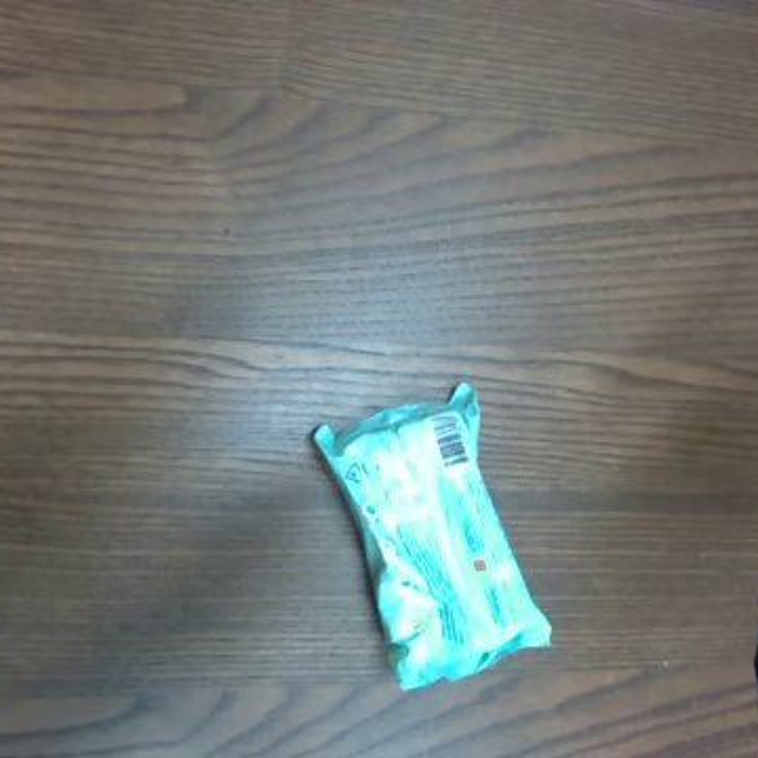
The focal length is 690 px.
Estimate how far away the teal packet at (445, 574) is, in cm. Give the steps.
Physical size ≈ 12.4 cm
Endpoints: (392, 409), (476, 670)
Apparent size = sqrt((476 - 392)^2 + (670 - 409)^2) = 274 px
Distance from the camera = focal length * physical size / apparent size = 690 * 12.4 / 274 = 31.2 cm
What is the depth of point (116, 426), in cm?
31.3
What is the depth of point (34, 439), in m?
0.31
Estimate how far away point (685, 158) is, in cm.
37.9
